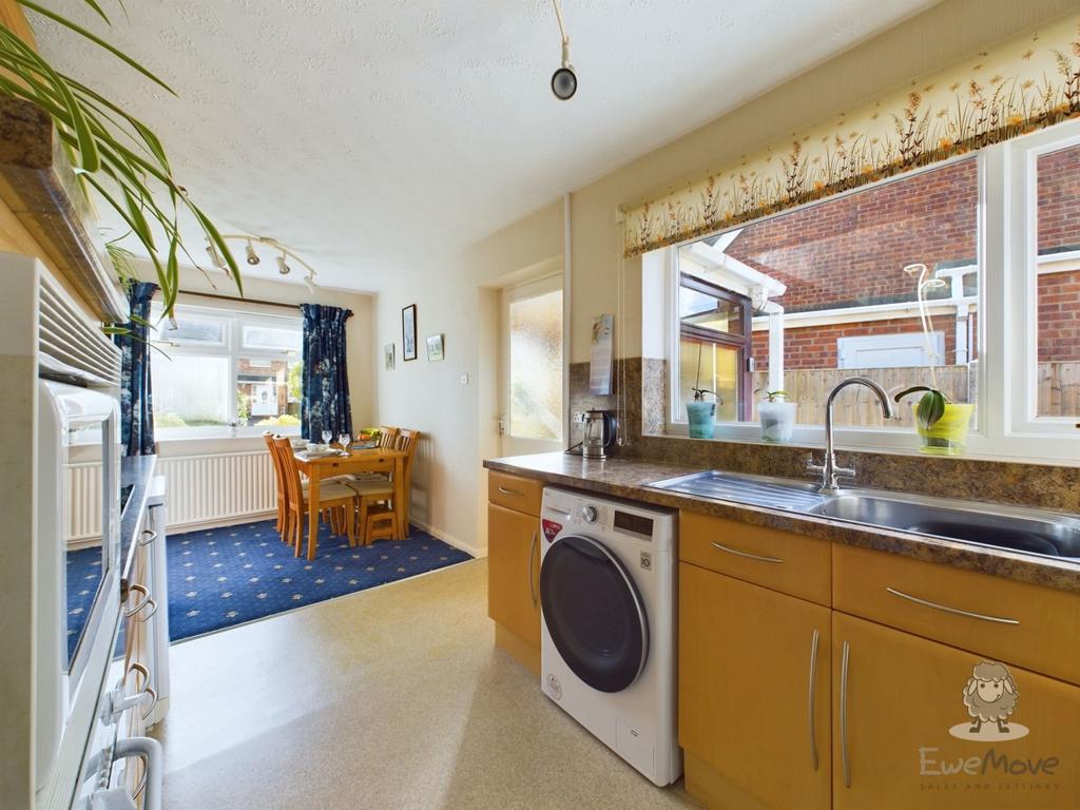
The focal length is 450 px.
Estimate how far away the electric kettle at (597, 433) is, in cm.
222.7
